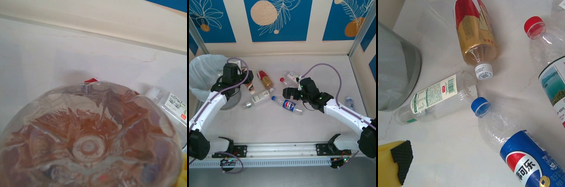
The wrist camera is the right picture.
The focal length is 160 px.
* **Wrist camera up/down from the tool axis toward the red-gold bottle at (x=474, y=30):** up
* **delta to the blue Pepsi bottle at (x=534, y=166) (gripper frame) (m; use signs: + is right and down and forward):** (0.049, 0.083, 0.055)
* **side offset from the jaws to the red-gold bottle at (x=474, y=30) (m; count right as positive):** -0.028
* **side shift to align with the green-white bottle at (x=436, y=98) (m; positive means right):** -0.094
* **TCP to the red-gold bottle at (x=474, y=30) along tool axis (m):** 0.240
